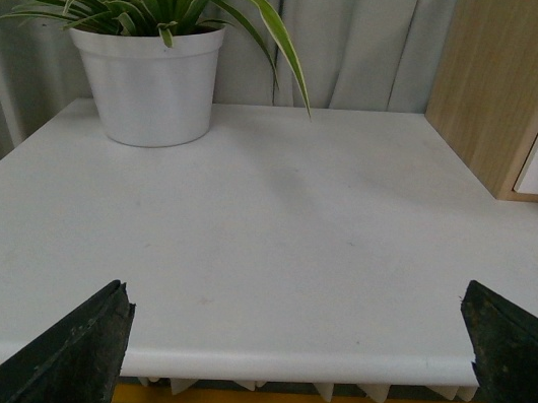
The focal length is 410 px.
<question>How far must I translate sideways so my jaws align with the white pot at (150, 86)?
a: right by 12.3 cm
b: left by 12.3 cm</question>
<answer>b</answer>
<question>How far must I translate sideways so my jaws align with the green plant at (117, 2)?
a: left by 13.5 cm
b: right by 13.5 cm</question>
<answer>a</answer>
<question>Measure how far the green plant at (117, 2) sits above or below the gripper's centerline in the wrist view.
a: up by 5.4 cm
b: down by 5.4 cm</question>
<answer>a</answer>
